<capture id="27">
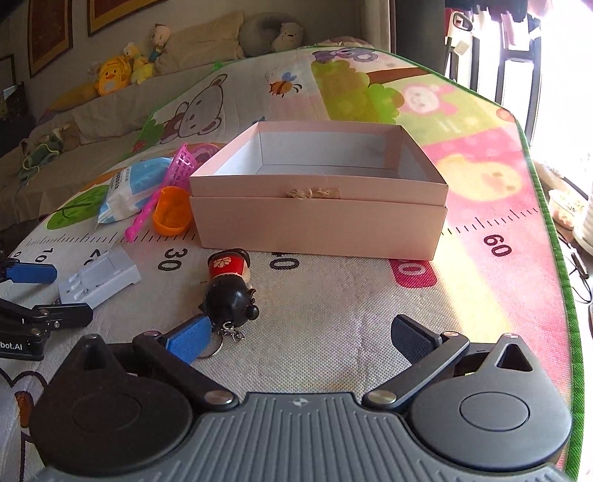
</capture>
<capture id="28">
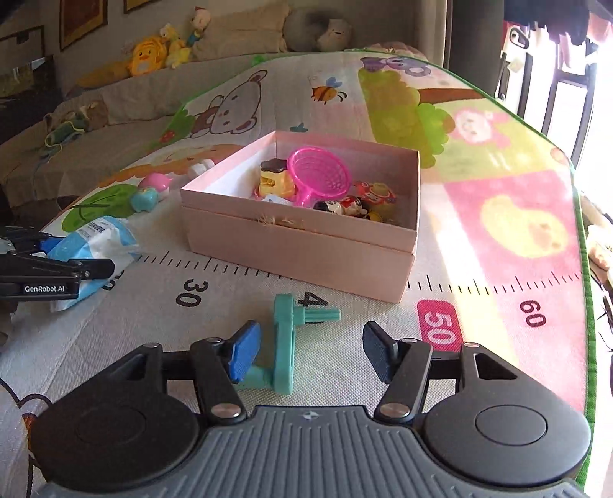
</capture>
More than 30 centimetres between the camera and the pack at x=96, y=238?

no

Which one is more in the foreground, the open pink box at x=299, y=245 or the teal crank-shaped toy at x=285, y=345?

the teal crank-shaped toy

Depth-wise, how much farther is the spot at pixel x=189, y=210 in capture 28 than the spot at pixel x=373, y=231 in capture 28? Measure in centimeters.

roughly 4.5 centimetres

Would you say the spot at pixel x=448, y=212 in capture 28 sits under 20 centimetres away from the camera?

no

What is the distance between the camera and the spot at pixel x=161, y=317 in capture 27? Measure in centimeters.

roughly 17.6 centimetres

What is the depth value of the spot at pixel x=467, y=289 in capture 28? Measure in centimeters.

roughly 23.2 centimetres

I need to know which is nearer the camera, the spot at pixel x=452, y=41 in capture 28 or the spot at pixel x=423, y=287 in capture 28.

the spot at pixel x=423, y=287 in capture 28

